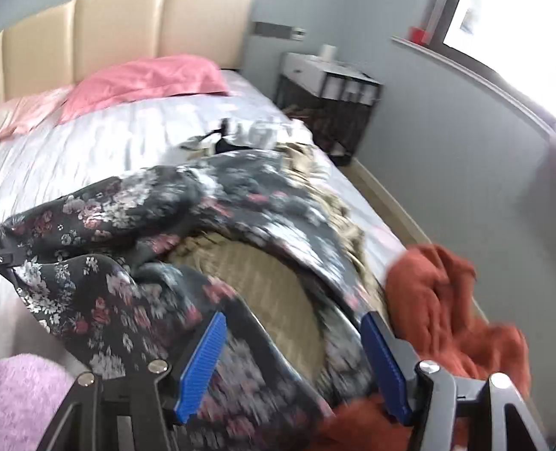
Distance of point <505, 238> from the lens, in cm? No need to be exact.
About 82 cm
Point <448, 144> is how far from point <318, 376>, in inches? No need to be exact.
About 48 in
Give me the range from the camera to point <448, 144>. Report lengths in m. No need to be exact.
About 1.01 m
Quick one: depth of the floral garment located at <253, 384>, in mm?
About 194 mm
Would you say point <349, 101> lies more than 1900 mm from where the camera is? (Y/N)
N
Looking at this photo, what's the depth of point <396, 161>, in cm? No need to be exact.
About 133 cm
